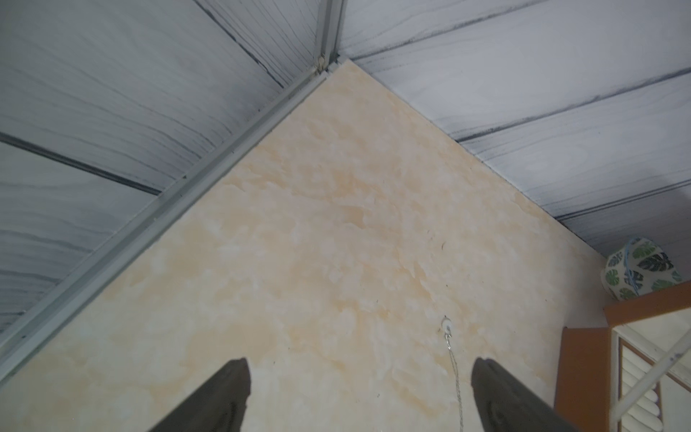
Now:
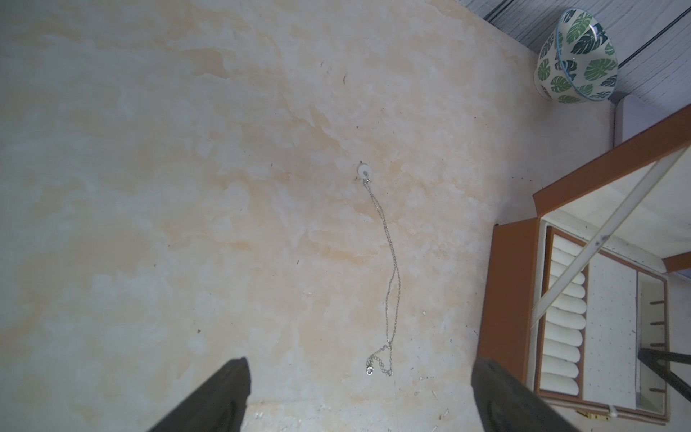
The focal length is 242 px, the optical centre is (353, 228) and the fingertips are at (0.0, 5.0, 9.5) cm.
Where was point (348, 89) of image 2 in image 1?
[444, 254]
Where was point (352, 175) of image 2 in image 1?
[436, 326]
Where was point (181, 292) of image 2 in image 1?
[284, 394]
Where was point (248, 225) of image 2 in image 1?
[349, 348]
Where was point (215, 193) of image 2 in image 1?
[332, 313]
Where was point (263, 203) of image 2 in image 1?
[364, 331]
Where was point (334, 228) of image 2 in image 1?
[414, 371]
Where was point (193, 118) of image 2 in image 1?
[333, 252]
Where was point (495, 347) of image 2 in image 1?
out of view
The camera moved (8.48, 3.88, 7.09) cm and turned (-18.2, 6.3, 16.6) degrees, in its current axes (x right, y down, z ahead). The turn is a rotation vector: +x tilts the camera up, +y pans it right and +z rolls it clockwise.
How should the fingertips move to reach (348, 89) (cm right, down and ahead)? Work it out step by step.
Same point in image 1: (444, 254)
Lens distortion: small, but non-square pixels can throw off triangulation
Depth by eye ≈ 27.3 cm
Right of the camera ≈ -0.6 cm
Down from the camera ≈ -14.7 cm
Offset = (right, down, depth) − fingertips = (-0.6, -14.7, 27.3) − (0.0, 5.0, 9.5) = (-0.6, -19.7, 17.8) cm
Would closing now pinch that exact spot? no
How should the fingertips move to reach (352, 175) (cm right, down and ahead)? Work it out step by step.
Same point in image 1: (436, 326)
Lens distortion: small
Corrected for the turn = (436, 326) rotated by (18.2, -6.3, -16.6) degrees = (415, 222)
Shift in x = 415 − 352 = 63 px
Pixels from centre = 415 − 353 = 62 px
Depth = (focal length × move right − pixels from centre × move ahead) / shift = (242 × 8.48 − 62 × 7.09) / 63 = (2052.16 − 439.58) / 63 = 1612.58 / 63 = 25.6 cm
Right of the camera ≈ -0.1 cm
Down from the camera ≈ -5.2 cm
Offset = (right, down, depth) − fingertips = (-0.1, -5.2, 25.6) − (0.0, 5.0, 9.5) = (-0.1, -10.2, 16.1) cm
Would closing now pinch that exact spot? no
